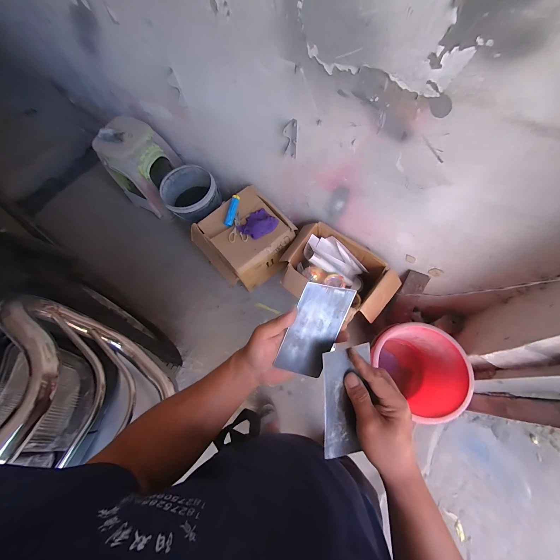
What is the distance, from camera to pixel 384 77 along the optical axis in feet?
2.075

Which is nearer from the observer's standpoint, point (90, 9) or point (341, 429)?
point (341, 429)

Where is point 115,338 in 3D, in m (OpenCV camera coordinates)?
(-0.370, 0.130, 0.544)

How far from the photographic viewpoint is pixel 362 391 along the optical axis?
0.990ft

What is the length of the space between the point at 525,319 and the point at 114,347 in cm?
117.3

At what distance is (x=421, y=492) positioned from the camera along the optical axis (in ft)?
0.849

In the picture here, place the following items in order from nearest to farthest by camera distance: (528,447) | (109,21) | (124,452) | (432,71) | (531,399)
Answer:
(124,452) → (432,71) → (531,399) → (109,21) → (528,447)

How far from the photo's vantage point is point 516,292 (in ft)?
2.880

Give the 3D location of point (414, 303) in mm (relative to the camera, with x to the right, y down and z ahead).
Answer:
(656, 113, 1180)

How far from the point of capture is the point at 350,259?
4.131ft

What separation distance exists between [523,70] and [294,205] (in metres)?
0.900

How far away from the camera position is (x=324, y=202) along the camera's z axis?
1.136 meters

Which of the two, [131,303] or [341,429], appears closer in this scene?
[341,429]

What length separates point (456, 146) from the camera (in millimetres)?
645

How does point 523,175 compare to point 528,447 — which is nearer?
point 523,175

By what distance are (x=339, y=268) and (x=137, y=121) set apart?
1328mm

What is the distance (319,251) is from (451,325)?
0.714 meters

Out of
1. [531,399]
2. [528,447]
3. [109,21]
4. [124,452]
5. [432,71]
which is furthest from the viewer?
[528,447]

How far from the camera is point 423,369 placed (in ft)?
3.831

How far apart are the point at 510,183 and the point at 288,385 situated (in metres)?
1.178

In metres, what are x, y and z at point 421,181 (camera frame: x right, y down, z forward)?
(0.451, -0.315, 0.773)

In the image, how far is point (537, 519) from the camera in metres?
1.133

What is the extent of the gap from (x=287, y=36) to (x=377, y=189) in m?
0.544
